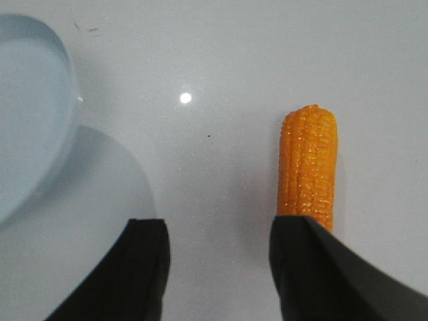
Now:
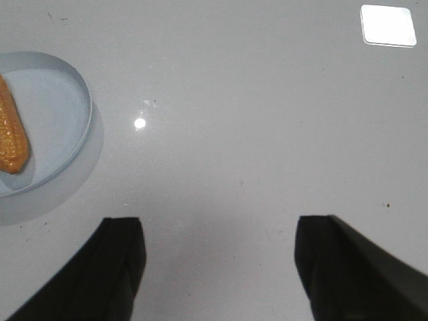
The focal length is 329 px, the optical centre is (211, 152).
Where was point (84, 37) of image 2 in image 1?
[118, 53]
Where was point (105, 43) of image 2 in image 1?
[144, 59]
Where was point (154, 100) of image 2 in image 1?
[208, 136]
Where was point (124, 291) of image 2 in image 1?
on the gripper
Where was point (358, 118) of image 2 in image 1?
out of view
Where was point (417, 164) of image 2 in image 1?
out of view
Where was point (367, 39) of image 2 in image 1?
out of view
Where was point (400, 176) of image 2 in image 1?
out of view
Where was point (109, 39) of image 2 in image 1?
[148, 54]
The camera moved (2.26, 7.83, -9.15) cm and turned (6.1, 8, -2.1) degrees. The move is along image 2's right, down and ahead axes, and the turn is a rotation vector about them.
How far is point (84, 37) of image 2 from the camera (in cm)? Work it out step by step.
Match in image 1: (118, 53)
Lens distortion: small
Corrected for the turn = (118, 53) rotated by (-6.1, -8, 2.1) degrees = (73, 82)
Disparity in y = 82 - 37 = 45 px
Pixels from centre = 82 - 152 = -70 px
Depth = (focal length × move down - pixels from centre × move ahead) / disparity = (329 × 7.83 - (-70) × (-9.15)) / 45 = (2576.07 - 640.5) / 45 = 1935.57 / 45 = 43.0 cm
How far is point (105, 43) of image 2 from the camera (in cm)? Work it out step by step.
Match in image 1: (144, 59)
Lens distortion: small
Corrected for the turn = (144, 59) rotated by (-6.1, -8, 2.1) degrees = (100, 90)
Disparity in y = 90 - 43 = 47 px
Pixels from centre = 90 - 152 = -62 px
Depth = (focal length × move down - pixels from centre × move ahead) / disparity = (329 × 7.83 - (-62) × (-9.15)) / 47 = (2576.07 - 567.3) / 47 = 2008.77 / 47 = 42.7 cm
